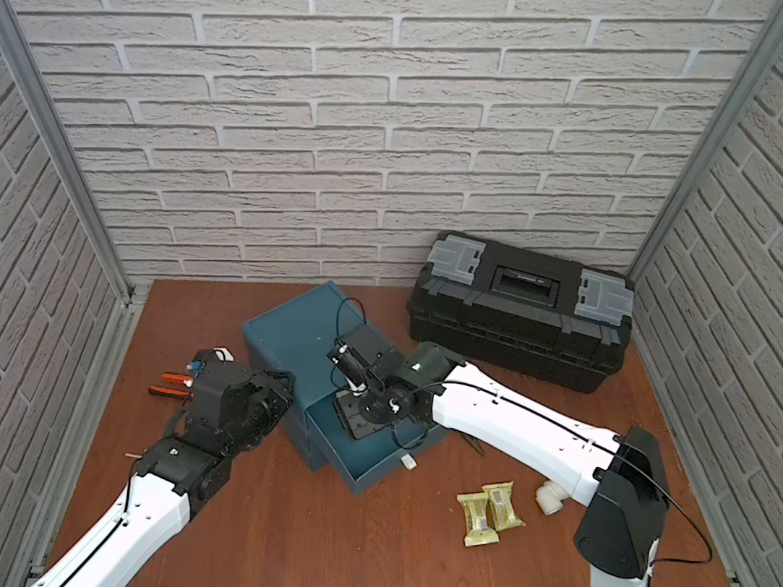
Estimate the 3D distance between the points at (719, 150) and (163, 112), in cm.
100.9
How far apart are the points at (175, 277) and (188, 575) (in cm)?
68.6
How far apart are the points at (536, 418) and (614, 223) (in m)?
0.780
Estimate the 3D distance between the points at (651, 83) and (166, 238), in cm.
98.4
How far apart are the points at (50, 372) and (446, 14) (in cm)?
91.8
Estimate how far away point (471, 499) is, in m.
0.897
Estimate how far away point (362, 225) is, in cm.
113.6
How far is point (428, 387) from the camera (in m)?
0.567
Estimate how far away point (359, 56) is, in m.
0.862
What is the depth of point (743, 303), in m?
0.895
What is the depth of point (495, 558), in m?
0.856
